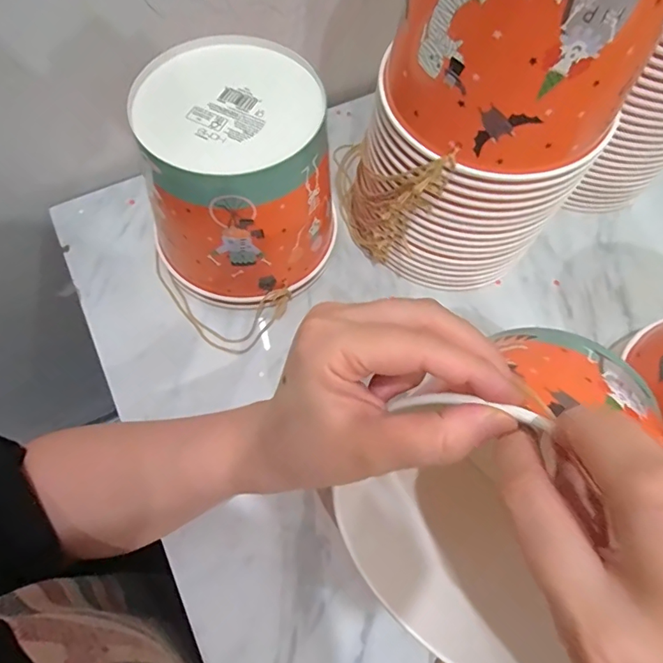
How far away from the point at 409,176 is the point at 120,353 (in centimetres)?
26.7

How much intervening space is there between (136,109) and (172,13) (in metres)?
0.123

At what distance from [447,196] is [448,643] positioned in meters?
0.269

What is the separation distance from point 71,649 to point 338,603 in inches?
6.51

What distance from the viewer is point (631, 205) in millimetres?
474

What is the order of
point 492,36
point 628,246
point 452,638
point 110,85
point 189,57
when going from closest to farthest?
point 492,36 → point 452,638 → point 189,57 → point 110,85 → point 628,246

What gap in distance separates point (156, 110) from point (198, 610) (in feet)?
1.099

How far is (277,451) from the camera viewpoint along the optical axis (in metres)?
0.230

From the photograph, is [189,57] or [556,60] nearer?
[556,60]

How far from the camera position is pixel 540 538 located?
6.30 inches

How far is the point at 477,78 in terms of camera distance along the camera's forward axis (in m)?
0.252

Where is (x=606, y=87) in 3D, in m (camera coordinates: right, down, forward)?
(0.146, -0.131, 0.254)

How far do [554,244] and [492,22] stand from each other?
0.882 feet

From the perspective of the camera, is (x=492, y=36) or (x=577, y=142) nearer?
(x=492, y=36)

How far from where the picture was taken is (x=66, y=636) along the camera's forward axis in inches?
9.56

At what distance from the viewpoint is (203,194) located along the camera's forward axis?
0.298 metres

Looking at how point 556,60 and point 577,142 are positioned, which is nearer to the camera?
point 556,60

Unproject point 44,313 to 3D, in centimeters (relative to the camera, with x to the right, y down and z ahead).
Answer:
(-36.8, -2.3, 59.4)

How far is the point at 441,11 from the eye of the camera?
242 mm

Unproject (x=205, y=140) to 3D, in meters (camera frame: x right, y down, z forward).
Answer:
(-0.083, -0.126, 0.304)

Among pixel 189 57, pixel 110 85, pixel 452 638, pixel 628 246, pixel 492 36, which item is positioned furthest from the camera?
pixel 628 246

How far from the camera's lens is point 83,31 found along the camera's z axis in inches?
13.66

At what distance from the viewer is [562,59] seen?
23.3 cm
